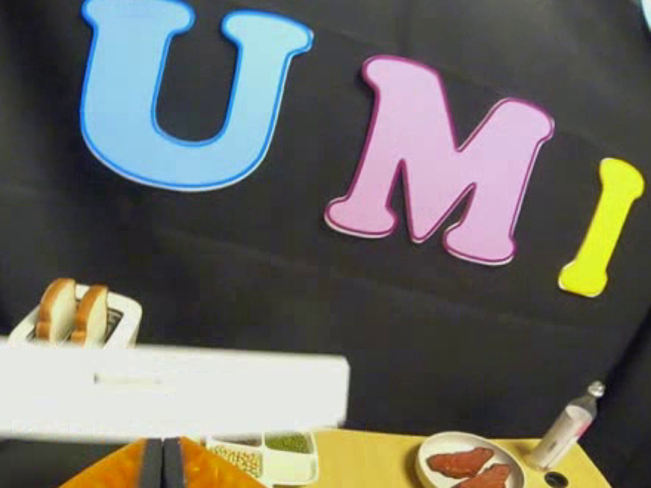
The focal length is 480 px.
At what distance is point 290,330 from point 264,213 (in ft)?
0.708

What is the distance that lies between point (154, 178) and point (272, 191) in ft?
0.564

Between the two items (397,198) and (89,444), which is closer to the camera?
(89,444)

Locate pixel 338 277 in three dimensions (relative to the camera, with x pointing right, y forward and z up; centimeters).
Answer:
(2.1, 73.2, -5.7)

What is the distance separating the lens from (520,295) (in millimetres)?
820

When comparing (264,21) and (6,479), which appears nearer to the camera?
(6,479)

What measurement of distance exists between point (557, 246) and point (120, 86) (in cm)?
79.7

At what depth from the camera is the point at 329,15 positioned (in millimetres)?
620

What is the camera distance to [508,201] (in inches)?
29.89

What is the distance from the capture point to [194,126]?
2.049ft

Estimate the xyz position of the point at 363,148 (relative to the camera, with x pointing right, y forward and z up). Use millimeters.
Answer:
(61, 686, 155)

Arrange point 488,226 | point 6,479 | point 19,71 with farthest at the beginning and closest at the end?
point 488,226 → point 19,71 → point 6,479

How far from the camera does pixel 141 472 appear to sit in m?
0.120

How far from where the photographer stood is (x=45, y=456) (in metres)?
0.311

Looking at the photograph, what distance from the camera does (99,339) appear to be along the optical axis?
19.31 inches

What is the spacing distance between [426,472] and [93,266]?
62.1 cm

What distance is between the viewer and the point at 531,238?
0.793 m

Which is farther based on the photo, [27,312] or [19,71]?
[27,312]

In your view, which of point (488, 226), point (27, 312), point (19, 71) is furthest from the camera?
point (488, 226)

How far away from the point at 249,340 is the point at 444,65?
0.574 m

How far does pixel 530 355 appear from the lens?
2.852ft

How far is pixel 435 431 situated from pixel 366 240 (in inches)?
18.77

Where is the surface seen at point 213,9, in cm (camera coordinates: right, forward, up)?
(-13.1, 58.0, 37.5)
